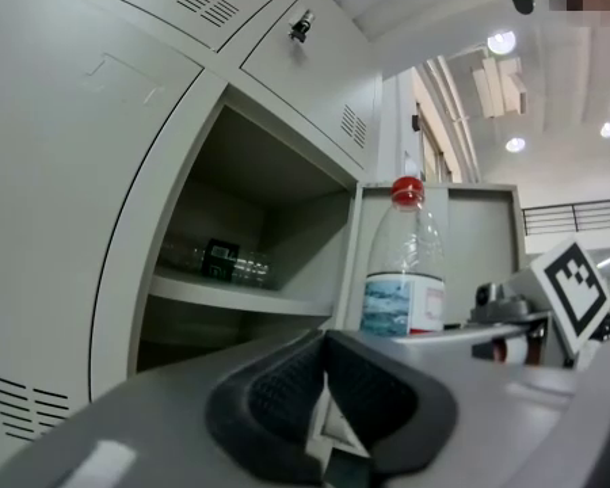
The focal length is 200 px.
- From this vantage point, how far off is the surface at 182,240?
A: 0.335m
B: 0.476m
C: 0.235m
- B
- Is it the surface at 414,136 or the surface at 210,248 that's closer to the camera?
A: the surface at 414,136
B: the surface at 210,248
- B
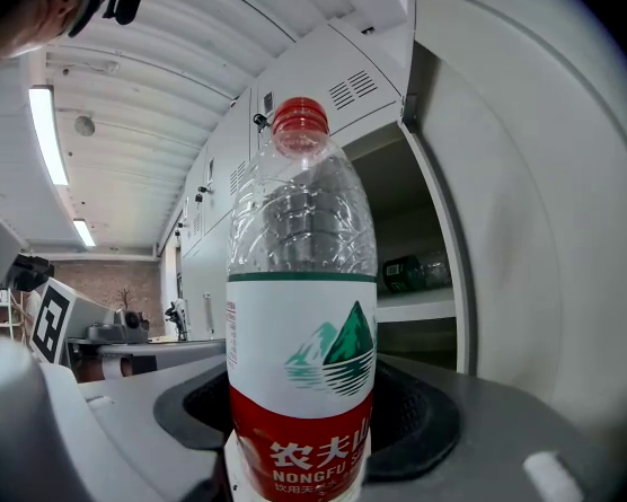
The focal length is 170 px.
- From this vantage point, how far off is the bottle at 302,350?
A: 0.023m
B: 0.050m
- B
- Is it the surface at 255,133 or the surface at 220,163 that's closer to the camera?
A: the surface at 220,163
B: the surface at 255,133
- B
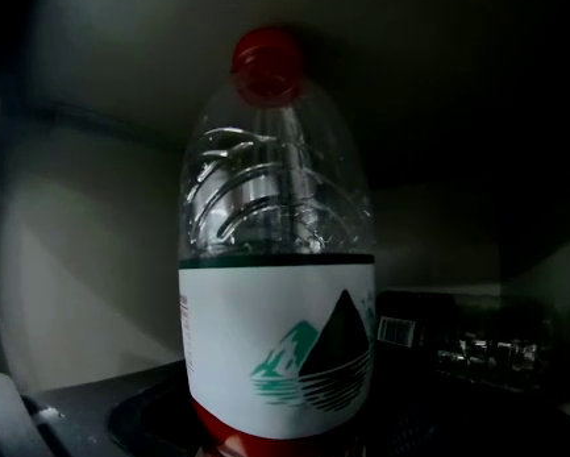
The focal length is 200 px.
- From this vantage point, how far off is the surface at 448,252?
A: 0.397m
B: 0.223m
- B
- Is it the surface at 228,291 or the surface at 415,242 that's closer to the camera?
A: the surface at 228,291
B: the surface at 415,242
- A
